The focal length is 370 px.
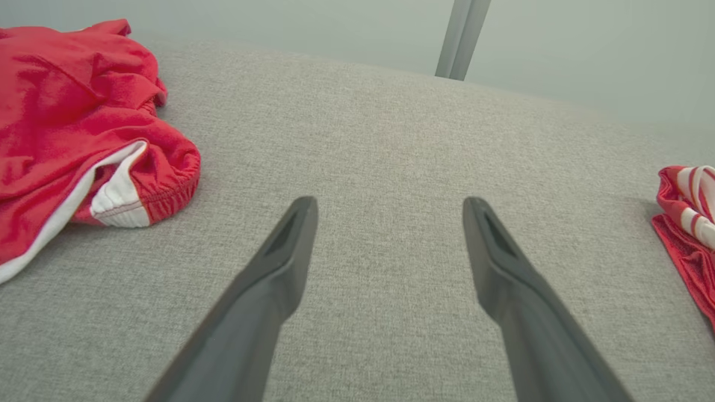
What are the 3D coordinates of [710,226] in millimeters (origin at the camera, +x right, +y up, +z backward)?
(235, -18, -223)

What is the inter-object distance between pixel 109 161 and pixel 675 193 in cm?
37.5

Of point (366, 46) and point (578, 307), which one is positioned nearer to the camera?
point (578, 307)

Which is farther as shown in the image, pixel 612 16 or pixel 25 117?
pixel 612 16

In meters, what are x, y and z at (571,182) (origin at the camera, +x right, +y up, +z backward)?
(0.178, 0.015, -0.290)

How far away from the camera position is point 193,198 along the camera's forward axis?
0.227 m

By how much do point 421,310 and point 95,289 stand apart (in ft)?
0.532

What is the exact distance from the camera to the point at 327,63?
0.425 meters

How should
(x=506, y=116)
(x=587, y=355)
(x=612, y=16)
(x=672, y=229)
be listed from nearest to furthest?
(x=587, y=355) → (x=672, y=229) → (x=506, y=116) → (x=612, y=16)

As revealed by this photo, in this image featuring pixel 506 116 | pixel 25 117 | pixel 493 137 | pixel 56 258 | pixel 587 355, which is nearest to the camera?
pixel 587 355

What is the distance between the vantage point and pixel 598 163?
12.68 inches

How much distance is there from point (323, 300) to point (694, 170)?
0.274 m

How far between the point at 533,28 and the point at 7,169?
80.9cm

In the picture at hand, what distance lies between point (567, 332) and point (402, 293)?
0.140 m

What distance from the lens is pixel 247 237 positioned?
0.696 feet

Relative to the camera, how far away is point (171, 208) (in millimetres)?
209

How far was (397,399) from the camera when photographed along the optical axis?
0.545ft

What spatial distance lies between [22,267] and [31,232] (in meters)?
0.017

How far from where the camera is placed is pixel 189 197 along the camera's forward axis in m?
0.220

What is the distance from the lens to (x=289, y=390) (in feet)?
0.537

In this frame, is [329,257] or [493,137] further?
[493,137]

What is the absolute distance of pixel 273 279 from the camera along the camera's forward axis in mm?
77

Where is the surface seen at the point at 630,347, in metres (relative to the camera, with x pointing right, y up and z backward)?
(0.151, -0.082, -0.192)
